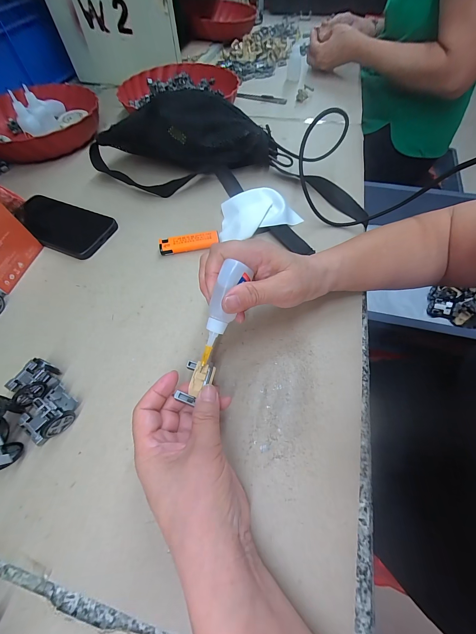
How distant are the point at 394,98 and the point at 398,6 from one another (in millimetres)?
164

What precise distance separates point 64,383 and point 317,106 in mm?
707

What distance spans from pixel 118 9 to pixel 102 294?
27.04 inches

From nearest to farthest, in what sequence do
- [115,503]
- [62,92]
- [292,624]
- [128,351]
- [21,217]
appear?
[292,624], [115,503], [128,351], [21,217], [62,92]

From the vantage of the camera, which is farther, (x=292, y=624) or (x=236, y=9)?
(x=236, y=9)

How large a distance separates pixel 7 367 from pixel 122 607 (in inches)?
9.53

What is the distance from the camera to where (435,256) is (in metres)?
0.277

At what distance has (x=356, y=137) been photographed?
521 millimetres

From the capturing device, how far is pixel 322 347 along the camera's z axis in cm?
26.9

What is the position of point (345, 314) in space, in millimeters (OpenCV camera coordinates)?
(122, -3, 288)

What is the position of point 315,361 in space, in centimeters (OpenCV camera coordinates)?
(7.9, 4.6, 26.1)

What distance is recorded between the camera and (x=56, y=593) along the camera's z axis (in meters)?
0.182

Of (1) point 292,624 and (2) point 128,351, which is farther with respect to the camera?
(2) point 128,351

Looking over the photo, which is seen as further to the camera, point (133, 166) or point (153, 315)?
point (133, 166)

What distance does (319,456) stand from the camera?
0.218 m

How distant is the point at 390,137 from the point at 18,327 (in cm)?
88.1

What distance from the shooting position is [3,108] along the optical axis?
1.774 ft

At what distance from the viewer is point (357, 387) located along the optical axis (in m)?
0.247

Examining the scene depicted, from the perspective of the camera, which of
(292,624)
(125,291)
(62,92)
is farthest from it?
(62,92)

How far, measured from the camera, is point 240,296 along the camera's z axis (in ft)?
0.660

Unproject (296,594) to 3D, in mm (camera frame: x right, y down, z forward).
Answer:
(41, 193, 177)

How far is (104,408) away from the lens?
9.68 inches

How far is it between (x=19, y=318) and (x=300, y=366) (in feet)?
1.089
